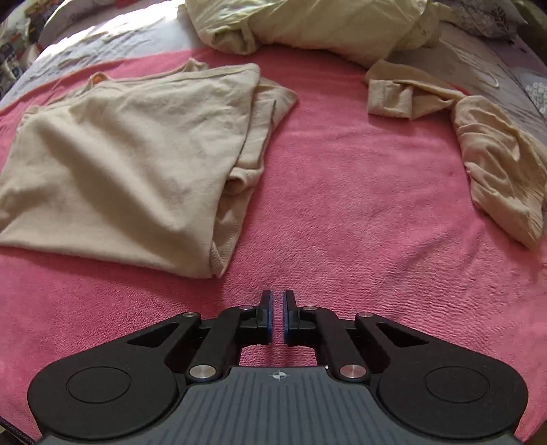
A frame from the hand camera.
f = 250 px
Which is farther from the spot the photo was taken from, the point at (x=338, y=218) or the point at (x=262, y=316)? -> Looks like the point at (x=338, y=218).
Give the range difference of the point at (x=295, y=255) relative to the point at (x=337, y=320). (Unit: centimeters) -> Estimated 10.0 centimeters.
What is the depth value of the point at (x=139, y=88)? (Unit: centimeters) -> 24.4 centimeters or so.
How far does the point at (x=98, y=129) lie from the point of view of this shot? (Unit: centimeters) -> Roughly 21.7 centimeters.
